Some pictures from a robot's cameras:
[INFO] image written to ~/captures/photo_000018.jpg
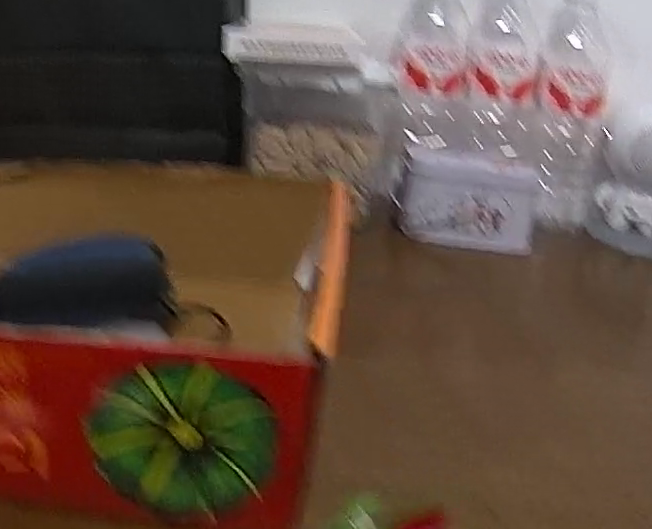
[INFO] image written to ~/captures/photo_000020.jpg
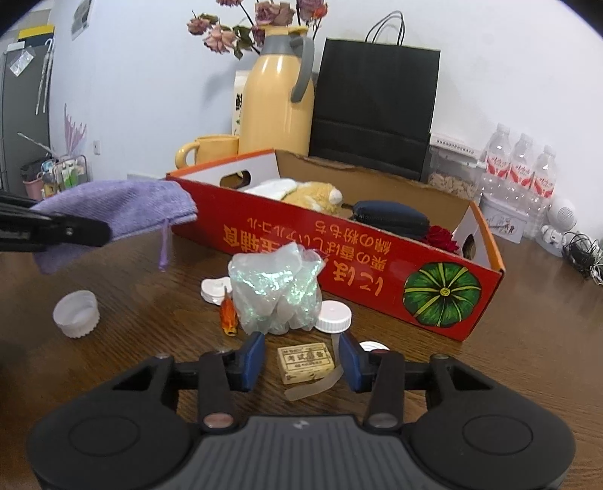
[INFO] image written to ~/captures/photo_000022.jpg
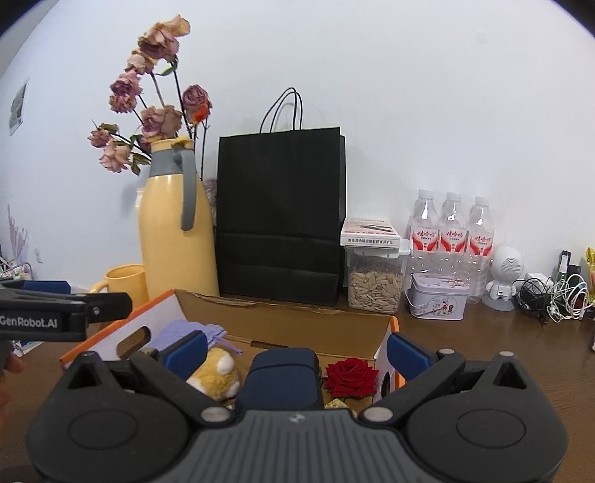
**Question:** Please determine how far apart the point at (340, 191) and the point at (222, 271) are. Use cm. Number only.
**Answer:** 29.2

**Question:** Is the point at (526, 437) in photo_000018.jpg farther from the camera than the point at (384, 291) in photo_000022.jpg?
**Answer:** No

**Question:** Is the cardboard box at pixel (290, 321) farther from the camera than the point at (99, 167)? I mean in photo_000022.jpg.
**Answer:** No

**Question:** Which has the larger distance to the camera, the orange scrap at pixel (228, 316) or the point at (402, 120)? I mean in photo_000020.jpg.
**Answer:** point at (402, 120)

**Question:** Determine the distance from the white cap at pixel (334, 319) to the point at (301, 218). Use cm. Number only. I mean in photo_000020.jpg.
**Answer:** 7.9

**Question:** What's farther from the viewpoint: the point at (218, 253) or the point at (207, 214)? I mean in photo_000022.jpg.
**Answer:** point at (218, 253)

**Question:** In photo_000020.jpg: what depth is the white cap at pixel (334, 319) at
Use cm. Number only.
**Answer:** 19.3

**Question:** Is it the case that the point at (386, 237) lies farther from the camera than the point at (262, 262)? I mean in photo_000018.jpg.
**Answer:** Yes

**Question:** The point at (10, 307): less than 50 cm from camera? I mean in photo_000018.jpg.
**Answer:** Yes

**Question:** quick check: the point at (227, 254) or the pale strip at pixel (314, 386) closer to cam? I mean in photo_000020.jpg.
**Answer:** pale strip at pixel (314, 386)

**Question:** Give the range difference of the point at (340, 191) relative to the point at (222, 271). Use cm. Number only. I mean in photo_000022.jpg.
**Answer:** -10.9

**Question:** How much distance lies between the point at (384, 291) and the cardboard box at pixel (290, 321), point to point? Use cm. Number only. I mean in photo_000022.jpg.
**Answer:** 19.6

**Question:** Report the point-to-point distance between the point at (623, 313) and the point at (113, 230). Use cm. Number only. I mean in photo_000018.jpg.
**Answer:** 33.6

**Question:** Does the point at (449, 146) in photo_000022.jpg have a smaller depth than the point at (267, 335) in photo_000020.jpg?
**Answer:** No

